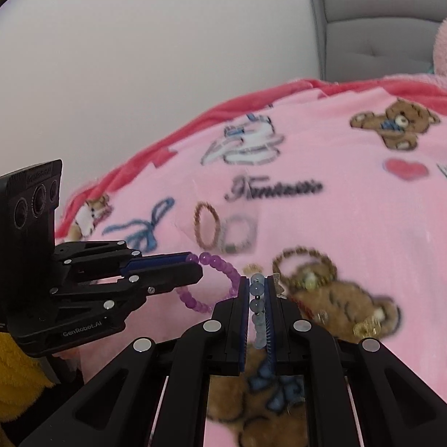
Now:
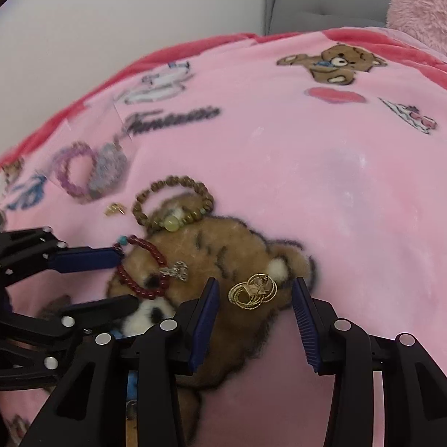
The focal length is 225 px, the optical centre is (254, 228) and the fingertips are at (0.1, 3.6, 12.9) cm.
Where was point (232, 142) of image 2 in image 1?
[339, 219]
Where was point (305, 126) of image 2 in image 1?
[389, 207]
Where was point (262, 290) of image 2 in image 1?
[371, 326]
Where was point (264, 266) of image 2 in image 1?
[371, 313]
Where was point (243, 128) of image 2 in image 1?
[345, 206]
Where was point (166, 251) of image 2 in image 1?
[309, 305]
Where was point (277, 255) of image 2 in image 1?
[378, 306]
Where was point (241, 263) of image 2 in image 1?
[359, 312]
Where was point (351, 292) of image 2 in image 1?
[419, 327]
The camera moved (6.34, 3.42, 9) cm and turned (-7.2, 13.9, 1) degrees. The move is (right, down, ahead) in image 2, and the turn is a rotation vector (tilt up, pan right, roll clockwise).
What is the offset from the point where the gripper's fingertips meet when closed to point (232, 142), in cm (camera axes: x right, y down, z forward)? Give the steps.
Same point in image 1: (339, 219)
Lens distortion: too large to triangulate
Depth ~ 20.8 cm
Right of the camera ~ -2.2 cm
Down from the camera ~ -8.5 cm
Offset = (right, down, depth) - fingertips = (-2.2, -8.5, 20.8) - (0.1, 3.6, 12.9) = (-2.3, -12.1, 7.9) cm
Between the fingers? no
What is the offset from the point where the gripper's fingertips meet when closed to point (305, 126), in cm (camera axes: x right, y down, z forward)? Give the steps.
Same point in image 1: (389, 207)
Lens distortion: too large to triangulate
Depth ~ 20.7 cm
Right of the camera ~ 5.2 cm
Down from the camera ~ -10.3 cm
Offset = (right, down, depth) - fingertips = (5.2, -10.3, 20.7) - (0.1, 3.6, 12.9) = (5.1, -13.9, 7.8) cm
Between the fingers? no
